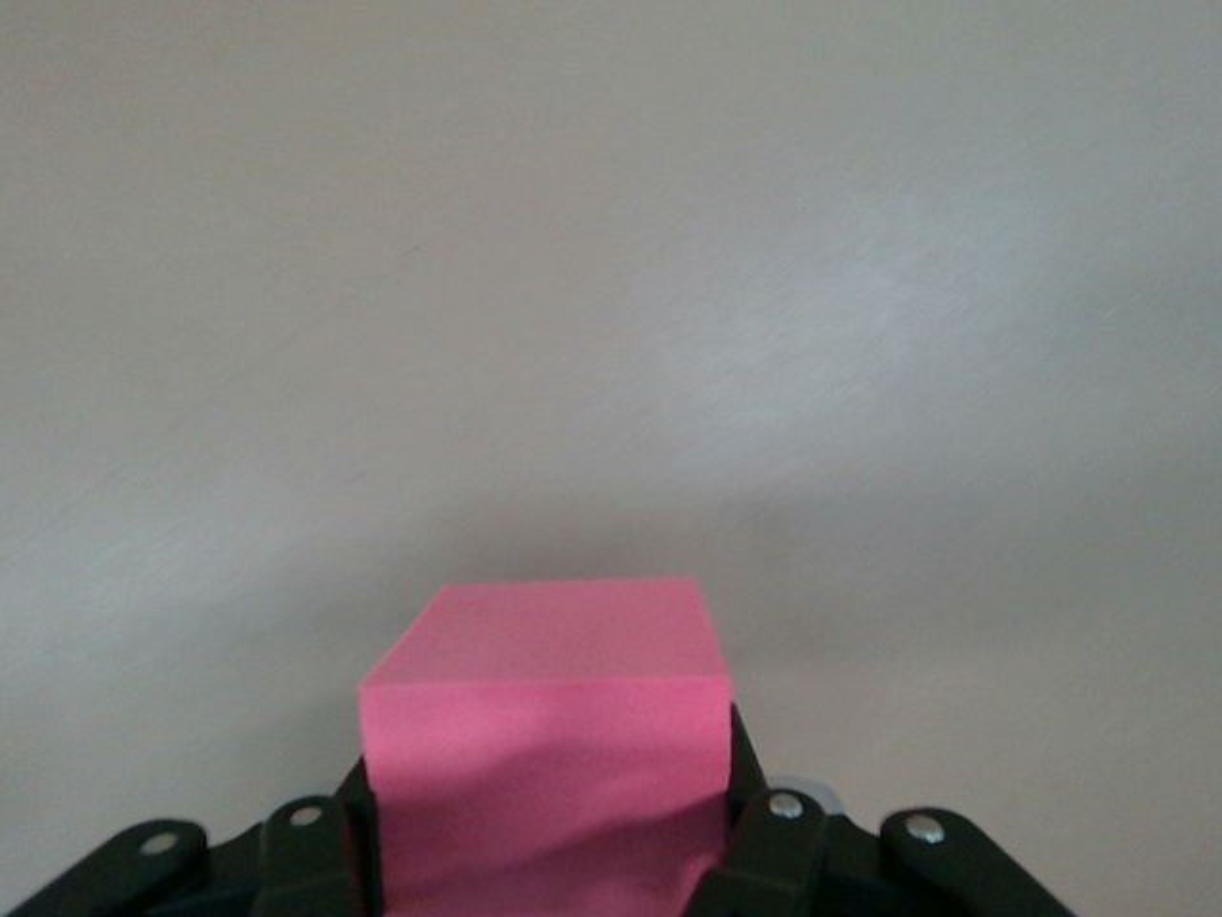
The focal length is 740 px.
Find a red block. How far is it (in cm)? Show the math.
Location: (545, 721)
Edge pixels: (365, 747), (728, 747)
Apparent span = 728 - 365 = 363 px
Physical span ≈ 6.1 cm
Depth = focal length × physical span / apparent span = 740 × 6.1 / 363 = 12.4 cm
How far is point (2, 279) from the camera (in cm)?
28.5
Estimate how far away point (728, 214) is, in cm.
26.3
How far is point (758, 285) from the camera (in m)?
0.263
